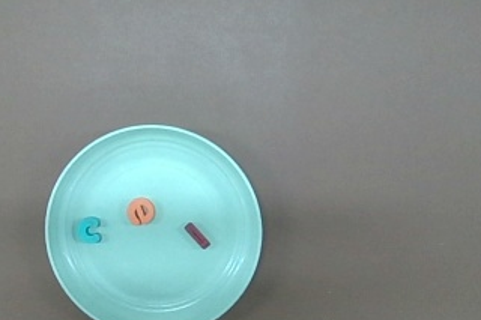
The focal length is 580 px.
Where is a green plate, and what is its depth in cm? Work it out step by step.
Position in the image: (148, 281)
Endpoints: (77, 155), (229, 307)
Size in pixels = sqrt((229 - 77)^2 + (307 - 155)^2) = 215 px
Physical size: about 19.7 cm
Depth = focal length * physical size / size in pixels = 580 * 19.7 / 215 = 53.1 cm
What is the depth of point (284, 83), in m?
0.537
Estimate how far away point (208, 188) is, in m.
0.541
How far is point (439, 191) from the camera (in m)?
0.540
